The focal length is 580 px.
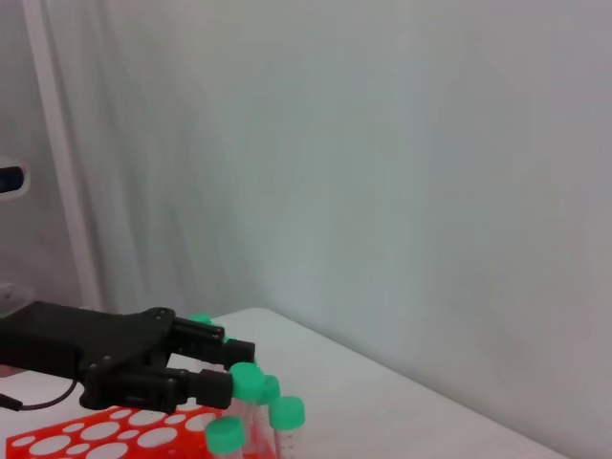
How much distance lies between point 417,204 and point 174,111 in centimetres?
56.4

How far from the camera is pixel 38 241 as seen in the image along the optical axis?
163.2cm

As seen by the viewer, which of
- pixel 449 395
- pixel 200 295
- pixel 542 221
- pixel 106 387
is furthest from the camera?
pixel 200 295

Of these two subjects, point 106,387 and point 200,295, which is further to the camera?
point 200,295

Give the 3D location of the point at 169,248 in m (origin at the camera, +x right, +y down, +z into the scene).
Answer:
(-0.278, 0.033, 1.129)

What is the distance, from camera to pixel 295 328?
2.489 ft

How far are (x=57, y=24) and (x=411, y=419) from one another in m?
1.352

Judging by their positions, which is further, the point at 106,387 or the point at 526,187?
the point at 526,187

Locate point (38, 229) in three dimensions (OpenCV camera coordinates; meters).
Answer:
(-0.762, -0.003, 1.627)

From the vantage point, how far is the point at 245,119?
0.784 meters

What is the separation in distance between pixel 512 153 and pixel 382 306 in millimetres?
238

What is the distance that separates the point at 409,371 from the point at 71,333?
38.3cm

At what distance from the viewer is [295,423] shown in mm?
326

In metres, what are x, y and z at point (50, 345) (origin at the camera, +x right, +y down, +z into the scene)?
(-0.141, 0.061, 0.314)

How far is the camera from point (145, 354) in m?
0.315

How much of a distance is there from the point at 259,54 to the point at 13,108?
3.686 ft

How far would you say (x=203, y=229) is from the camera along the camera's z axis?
0.979 meters

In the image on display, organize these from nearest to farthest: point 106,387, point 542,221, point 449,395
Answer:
point 106,387 < point 542,221 < point 449,395

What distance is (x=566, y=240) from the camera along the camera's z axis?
430 millimetres

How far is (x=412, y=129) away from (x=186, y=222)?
0.590 meters

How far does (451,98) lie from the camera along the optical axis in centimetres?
49.1

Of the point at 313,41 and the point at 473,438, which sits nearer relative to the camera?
the point at 473,438

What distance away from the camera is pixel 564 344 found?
0.449 metres
